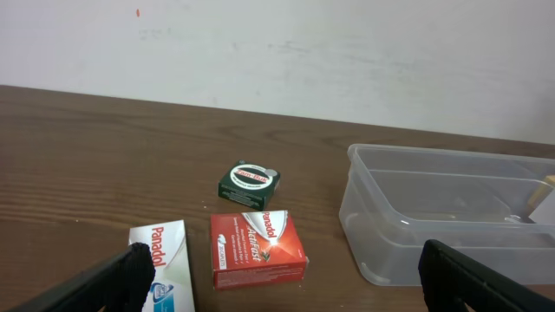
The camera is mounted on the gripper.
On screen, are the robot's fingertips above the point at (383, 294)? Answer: yes
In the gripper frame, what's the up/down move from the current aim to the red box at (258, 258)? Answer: 126 millimeters down
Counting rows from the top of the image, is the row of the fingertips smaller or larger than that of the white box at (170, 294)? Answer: smaller
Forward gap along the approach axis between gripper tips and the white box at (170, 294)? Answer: approximately 80 millimeters
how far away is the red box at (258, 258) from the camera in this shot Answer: approximately 259 millimeters
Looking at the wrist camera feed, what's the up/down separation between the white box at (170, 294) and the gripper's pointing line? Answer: 123 millimeters down
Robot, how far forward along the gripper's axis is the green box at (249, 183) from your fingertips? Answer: approximately 238 millimeters
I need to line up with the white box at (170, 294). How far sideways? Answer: 86 millimeters to the left
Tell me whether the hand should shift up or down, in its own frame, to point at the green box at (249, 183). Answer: down
